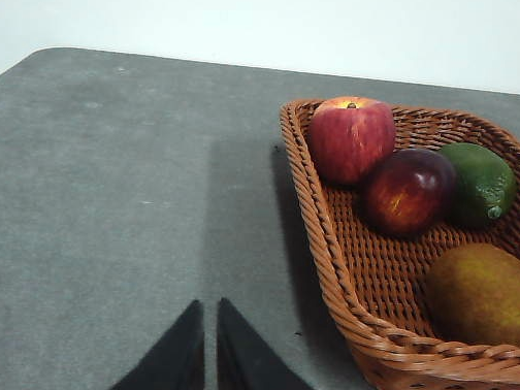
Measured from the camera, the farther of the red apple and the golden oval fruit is the red apple.
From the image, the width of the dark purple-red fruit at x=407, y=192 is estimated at 6.9 centimeters.
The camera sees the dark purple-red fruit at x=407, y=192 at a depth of 31.8 centimeters.
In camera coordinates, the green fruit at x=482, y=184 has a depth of 33.7 centimeters.
